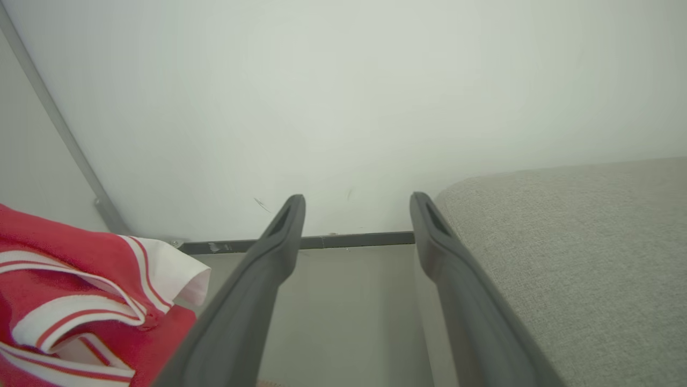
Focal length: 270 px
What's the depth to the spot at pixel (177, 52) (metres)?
I'd estimate 0.602 m.
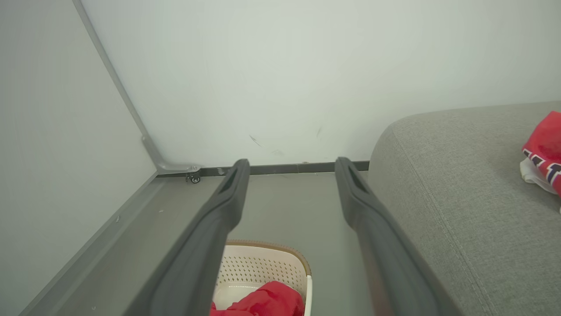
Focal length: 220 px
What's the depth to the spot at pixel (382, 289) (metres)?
I'd estimate 0.061 m.
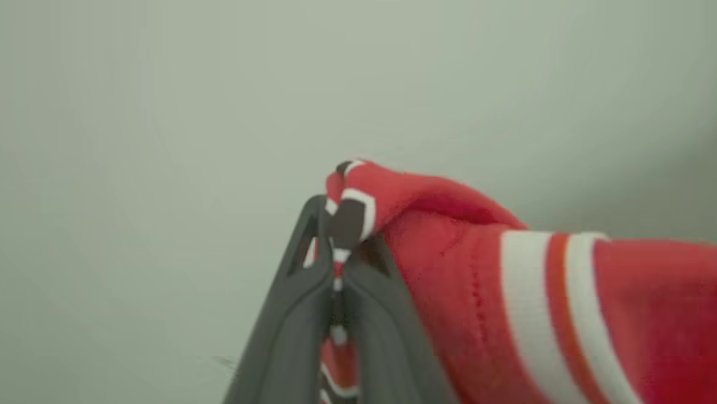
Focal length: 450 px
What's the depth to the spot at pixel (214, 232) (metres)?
I'd estimate 0.719 m.
